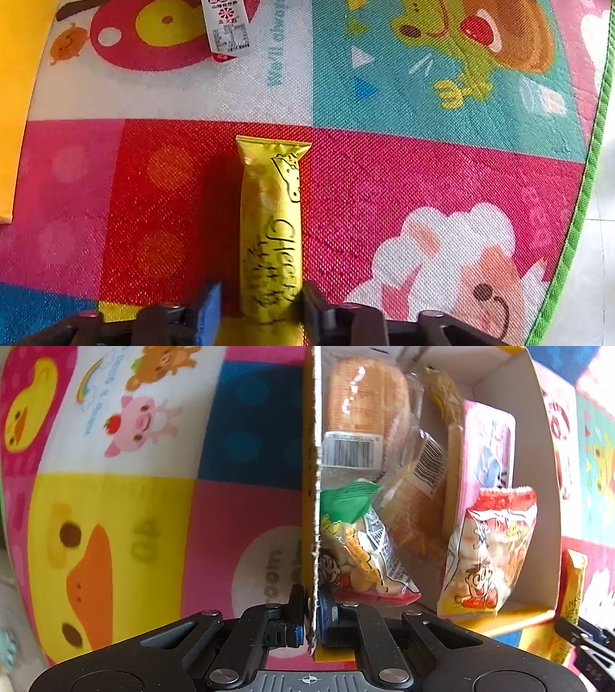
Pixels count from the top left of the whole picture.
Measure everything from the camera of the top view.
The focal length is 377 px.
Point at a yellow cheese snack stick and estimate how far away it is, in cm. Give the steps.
Location: (272, 233)
Endpoints: (239, 263), (301, 263)
Span in the image = 301 - 239 = 62 px
Actual span ≈ 2.3 cm
Distance = focal length * actual span / span in the image = 377 * 2.3 / 62 = 14.0 cm
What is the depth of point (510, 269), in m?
0.167
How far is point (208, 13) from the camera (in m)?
0.197
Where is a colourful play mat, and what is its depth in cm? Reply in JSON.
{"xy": [431, 36], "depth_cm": 20.1}
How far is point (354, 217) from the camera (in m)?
0.176
